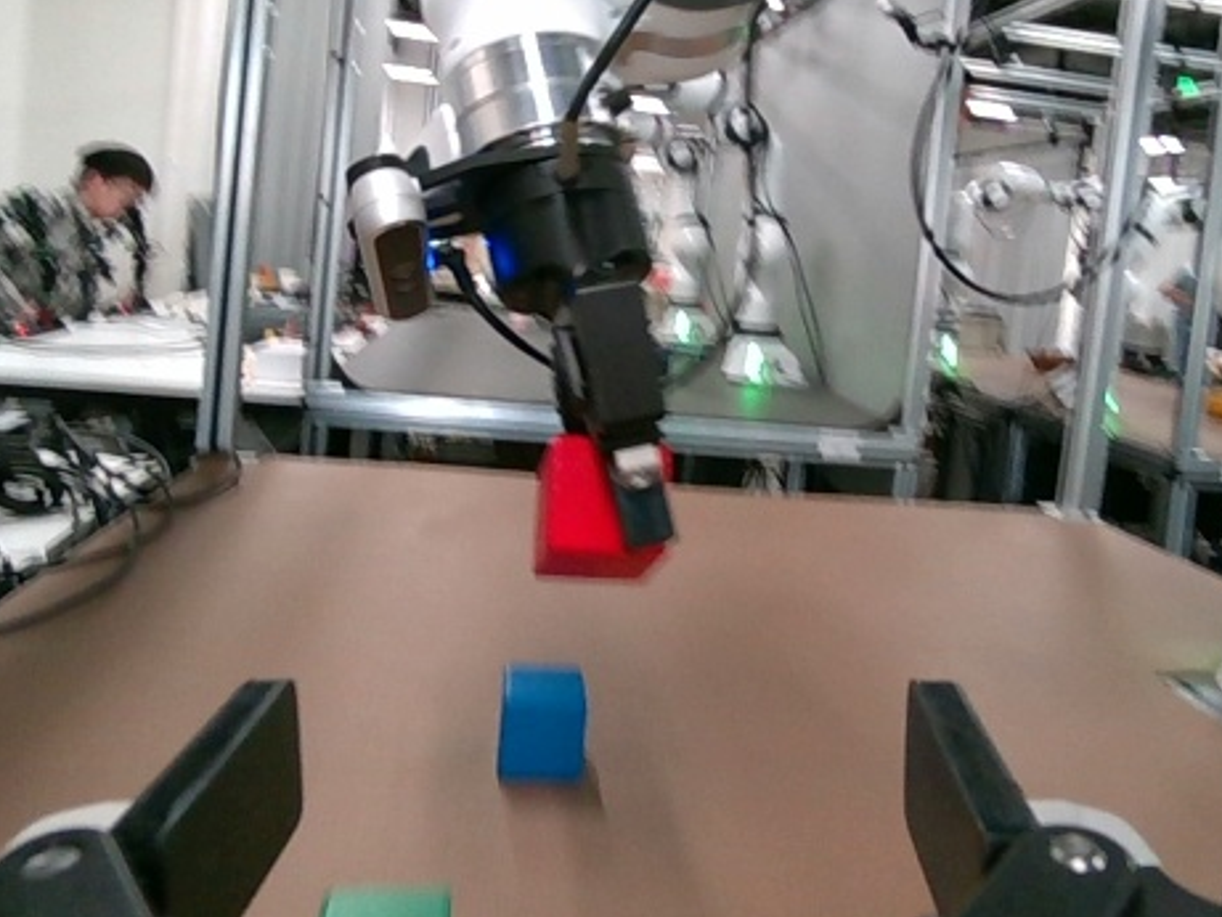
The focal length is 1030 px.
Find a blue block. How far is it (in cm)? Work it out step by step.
Location: (547, 719)
Opposite edges: (542, 666), (542, 785)
Apparent size = 785 − 666 = 119 px
Actual size ≈ 6.7 cm
Depth = focal length × actual size / apparent size = 1030 × 6.7 / 119 = 58.0 cm
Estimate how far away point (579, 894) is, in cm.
49.8
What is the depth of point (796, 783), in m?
0.63
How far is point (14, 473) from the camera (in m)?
1.01
